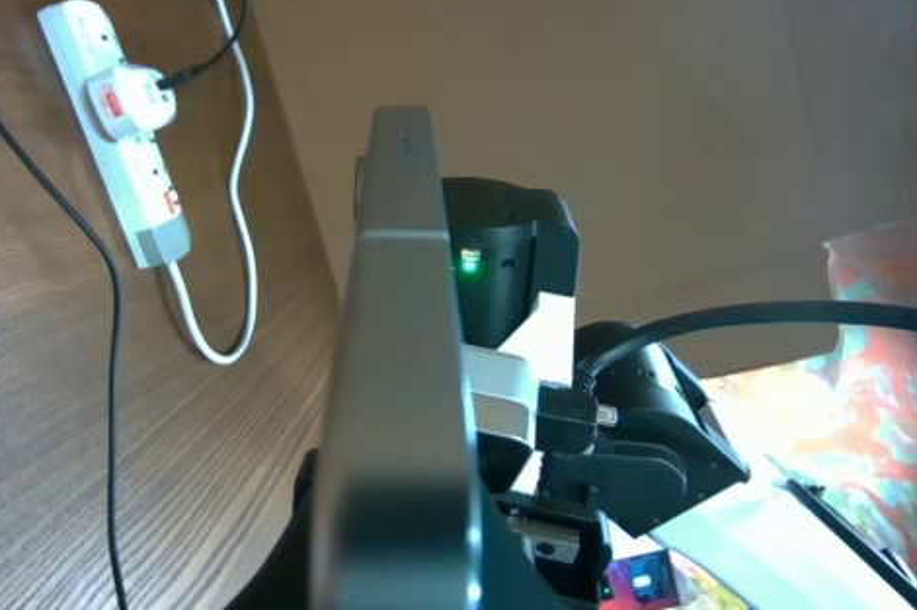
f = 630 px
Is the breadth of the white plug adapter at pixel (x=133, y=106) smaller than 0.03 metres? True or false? false
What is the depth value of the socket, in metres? roughly 0.447 metres
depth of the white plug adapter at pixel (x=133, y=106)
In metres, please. roughly 0.441 metres
